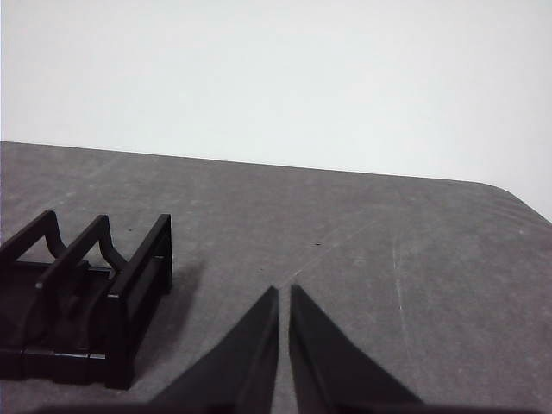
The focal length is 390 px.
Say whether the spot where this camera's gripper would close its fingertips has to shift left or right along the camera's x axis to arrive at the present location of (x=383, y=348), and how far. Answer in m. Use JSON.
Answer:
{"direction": "right", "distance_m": 0.083}

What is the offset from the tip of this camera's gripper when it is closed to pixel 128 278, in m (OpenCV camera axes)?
(-0.101, 0.017, 0.130)

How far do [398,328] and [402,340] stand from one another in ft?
0.05

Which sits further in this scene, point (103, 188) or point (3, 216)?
point (103, 188)

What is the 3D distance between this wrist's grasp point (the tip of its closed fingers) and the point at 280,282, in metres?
0.28

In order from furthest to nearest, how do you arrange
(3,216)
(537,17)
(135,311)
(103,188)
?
(537,17) → (103,188) → (3,216) → (135,311)

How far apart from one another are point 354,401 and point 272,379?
0.04 m

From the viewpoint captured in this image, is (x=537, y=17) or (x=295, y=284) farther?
(x=537, y=17)

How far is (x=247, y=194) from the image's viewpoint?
59.9cm

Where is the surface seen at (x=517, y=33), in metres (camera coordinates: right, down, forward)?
(0.387, -0.285, 0.641)

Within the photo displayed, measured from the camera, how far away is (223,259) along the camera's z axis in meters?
0.42

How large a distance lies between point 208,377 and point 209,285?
0.32m

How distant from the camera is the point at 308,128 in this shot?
710 mm

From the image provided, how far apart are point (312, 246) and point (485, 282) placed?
0.20 metres

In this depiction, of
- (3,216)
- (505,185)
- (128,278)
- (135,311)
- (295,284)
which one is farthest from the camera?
(505,185)

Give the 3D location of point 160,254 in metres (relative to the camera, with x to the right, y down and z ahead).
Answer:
(-0.104, 0.042, 0.331)

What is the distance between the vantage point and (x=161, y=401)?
2.59 inches

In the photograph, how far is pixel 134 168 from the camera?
25.66 inches

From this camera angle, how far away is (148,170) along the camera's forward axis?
65.3cm

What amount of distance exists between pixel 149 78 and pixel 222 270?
43.3cm

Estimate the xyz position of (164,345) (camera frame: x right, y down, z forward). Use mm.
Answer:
(-93, 109, 305)

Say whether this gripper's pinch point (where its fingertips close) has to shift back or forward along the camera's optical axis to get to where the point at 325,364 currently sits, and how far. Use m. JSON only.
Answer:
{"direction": "back", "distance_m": 0.046}

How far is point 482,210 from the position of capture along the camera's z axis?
2.062 feet

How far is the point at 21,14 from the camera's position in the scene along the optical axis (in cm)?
64.1

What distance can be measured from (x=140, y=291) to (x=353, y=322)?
0.18 m

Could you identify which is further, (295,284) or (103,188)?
(103,188)

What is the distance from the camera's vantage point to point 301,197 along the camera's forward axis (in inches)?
23.80
